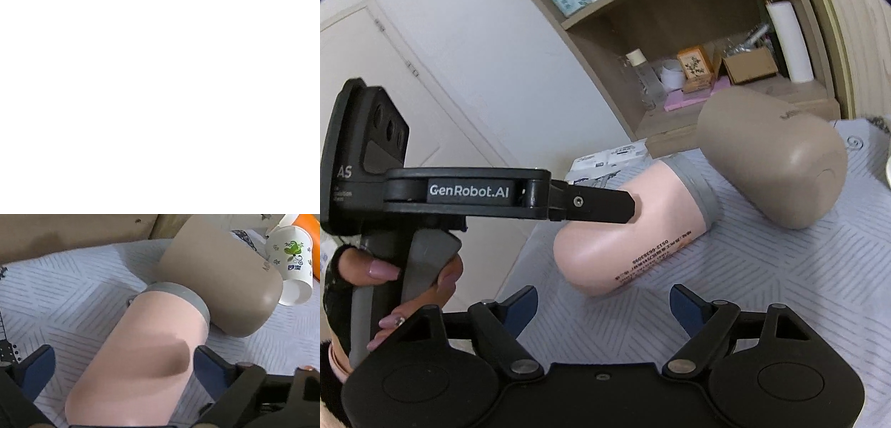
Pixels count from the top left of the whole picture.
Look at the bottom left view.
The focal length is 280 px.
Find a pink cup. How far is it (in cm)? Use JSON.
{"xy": [140, 357], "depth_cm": 14.6}
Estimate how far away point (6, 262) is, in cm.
56.1
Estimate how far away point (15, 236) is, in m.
0.516
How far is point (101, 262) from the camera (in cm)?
25.6
